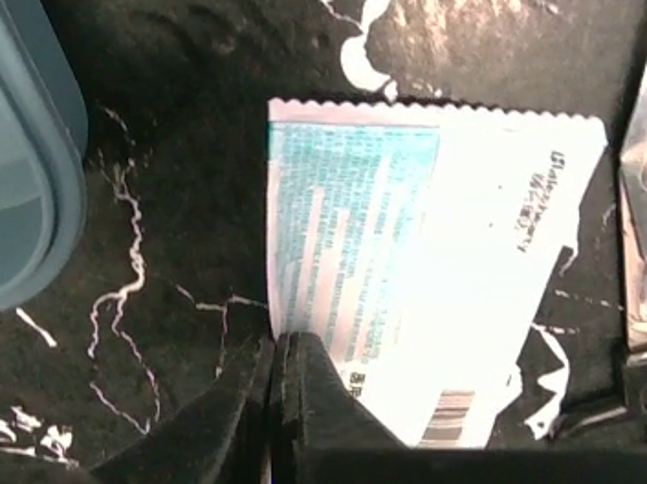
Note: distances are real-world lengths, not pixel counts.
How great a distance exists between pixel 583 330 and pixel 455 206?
4.6 centimetres

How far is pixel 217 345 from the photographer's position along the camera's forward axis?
0.155m

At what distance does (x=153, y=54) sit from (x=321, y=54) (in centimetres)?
2.8

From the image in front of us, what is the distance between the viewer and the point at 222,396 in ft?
0.338

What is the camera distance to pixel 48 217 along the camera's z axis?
10.3 cm

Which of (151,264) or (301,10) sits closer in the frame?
(301,10)

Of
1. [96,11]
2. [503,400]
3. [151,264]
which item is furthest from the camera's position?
[503,400]

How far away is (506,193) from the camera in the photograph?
0.443 feet

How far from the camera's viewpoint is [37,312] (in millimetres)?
148

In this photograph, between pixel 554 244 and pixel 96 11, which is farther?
pixel 554 244

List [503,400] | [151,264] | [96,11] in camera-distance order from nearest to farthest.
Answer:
1. [96,11]
2. [151,264]
3. [503,400]

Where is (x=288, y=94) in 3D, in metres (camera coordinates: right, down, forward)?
(-0.006, -0.025, 0.125)

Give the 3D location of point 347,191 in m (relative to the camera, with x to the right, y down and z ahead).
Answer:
(0.004, -0.009, 0.134)

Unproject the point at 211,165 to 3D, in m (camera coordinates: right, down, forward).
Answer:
(-0.020, -0.014, 0.132)

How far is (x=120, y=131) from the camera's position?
0.127 m

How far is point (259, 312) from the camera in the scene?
151 millimetres

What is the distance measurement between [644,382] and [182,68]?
0.392 ft

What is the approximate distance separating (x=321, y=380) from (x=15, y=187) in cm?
6.7

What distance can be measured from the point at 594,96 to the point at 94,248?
3.82 inches

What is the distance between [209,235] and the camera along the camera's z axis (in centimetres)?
14.0

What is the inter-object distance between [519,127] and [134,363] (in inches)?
3.69

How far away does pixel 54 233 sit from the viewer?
0.105 meters

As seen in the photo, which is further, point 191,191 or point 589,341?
point 589,341
